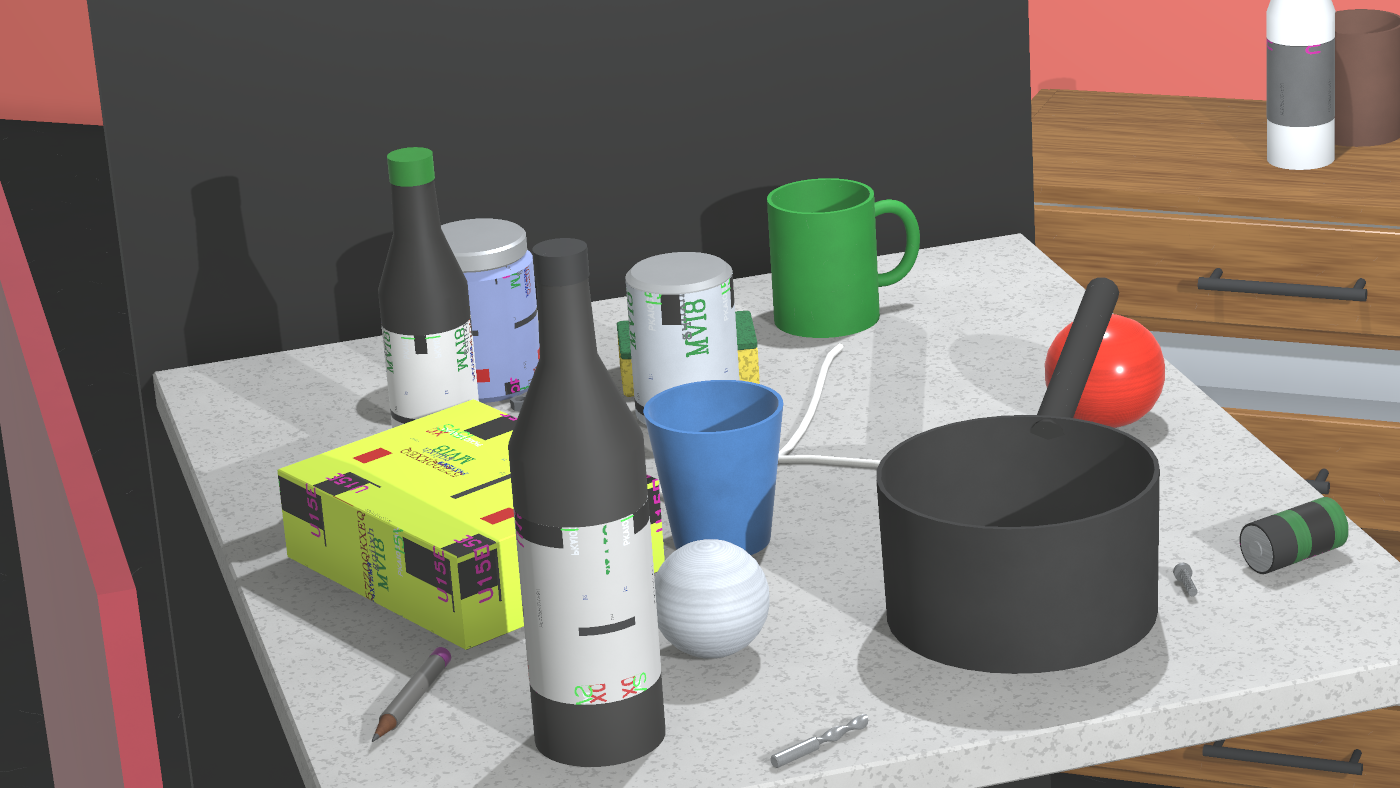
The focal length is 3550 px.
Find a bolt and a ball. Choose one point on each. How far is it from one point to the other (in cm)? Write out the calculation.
Bolt: pixel (1185, 577), depth: about 218.2 cm
Ball: pixel (711, 598), depth: about 209.7 cm
Offset across the image: about 29.2 cm
Depth offset = 218.2 - 209.7 = 8.5 cm
Straight-line distance = sqrt(offset across the image^2 + depth offset^2) = sqrt(29.2^2 + 8.5^2) = 30.4 cm
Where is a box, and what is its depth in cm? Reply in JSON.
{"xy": [422, 521], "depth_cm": 219.7}
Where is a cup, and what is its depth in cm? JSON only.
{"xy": [717, 459], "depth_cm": 222.8}
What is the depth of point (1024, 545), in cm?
206.0
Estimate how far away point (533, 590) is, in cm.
199.3
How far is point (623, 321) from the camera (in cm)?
257.2
